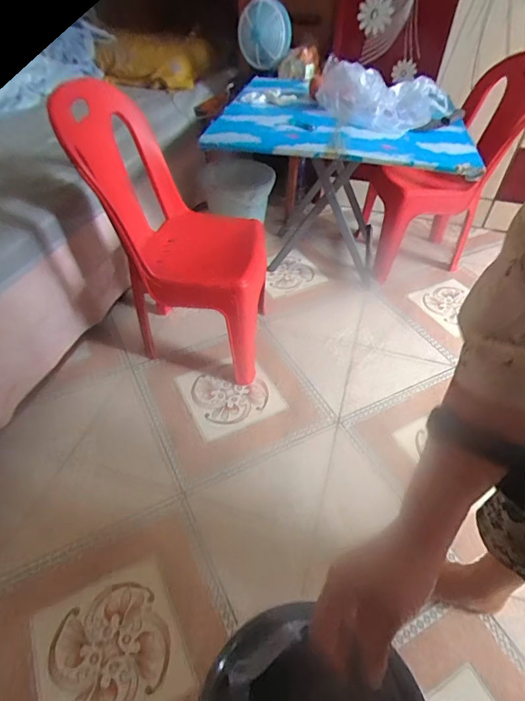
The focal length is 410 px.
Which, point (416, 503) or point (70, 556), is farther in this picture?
point (70, 556)

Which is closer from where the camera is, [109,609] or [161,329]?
[109,609]

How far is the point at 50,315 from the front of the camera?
1.071 m

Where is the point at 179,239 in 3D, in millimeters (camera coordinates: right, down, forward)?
(-235, -315, 1162)

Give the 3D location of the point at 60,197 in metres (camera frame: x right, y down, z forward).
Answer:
(-0.552, -0.419, 1.120)

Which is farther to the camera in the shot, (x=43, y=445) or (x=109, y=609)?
(x=43, y=445)

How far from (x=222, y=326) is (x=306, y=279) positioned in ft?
1.192

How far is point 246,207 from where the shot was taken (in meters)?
1.589

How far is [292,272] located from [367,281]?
0.277 m

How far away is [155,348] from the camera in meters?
1.186

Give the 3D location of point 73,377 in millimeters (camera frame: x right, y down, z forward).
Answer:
(-526, 74, 1141)

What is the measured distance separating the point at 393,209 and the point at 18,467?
1426mm

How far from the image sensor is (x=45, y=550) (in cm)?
83.7

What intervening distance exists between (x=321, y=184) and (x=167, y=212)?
761 millimetres

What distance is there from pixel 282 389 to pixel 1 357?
2.344ft

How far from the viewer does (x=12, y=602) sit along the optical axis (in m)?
0.766

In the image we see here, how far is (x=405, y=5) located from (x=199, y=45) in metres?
0.782

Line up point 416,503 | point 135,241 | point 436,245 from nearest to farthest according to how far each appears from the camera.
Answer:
point 416,503
point 135,241
point 436,245

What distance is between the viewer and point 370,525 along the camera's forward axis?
859 mm

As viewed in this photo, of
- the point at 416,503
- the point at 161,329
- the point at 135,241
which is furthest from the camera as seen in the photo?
the point at 161,329

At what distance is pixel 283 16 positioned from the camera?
5.230ft

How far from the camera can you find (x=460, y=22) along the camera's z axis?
142.9cm

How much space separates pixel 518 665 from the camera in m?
0.726
